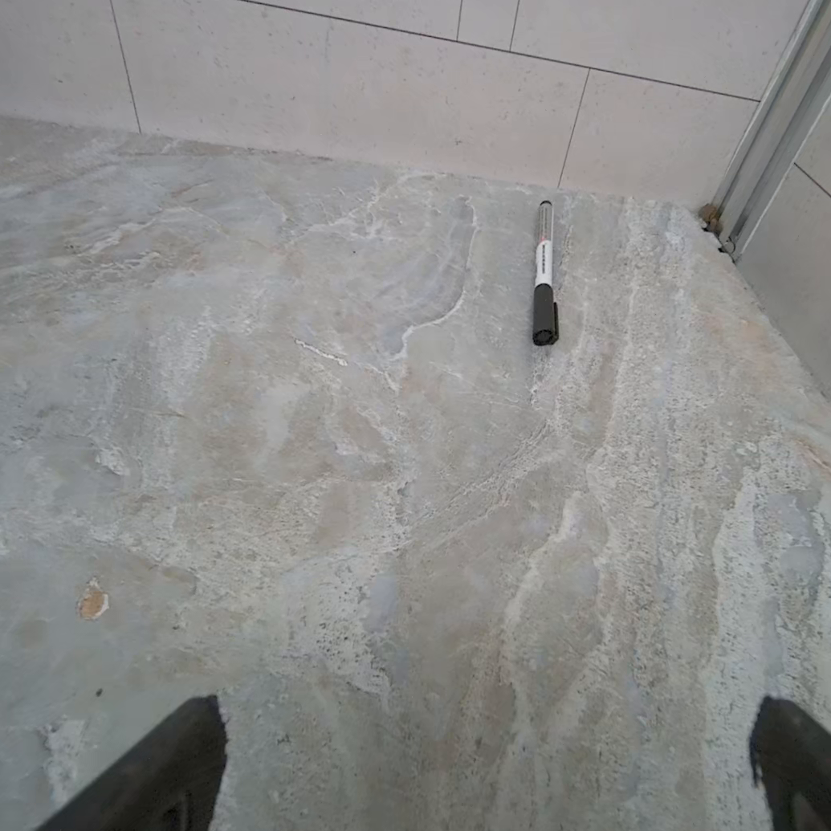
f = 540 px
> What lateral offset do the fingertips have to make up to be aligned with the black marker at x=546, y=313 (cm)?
3.3cm to the right
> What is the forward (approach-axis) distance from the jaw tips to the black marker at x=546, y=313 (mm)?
~219mm
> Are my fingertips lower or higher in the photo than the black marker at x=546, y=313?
lower
